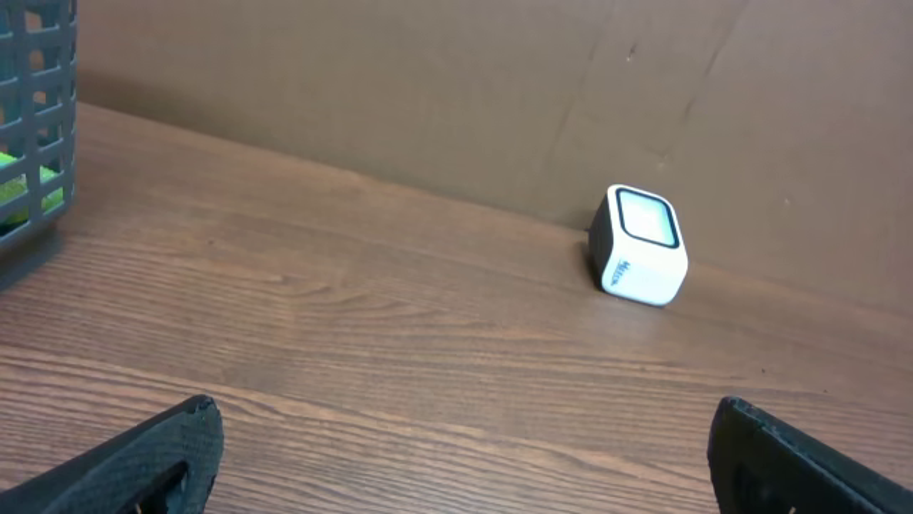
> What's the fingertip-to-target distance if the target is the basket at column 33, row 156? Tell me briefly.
It measures 32.5 centimeters.
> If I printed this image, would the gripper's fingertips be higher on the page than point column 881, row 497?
Yes.
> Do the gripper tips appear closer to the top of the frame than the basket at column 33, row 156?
No.
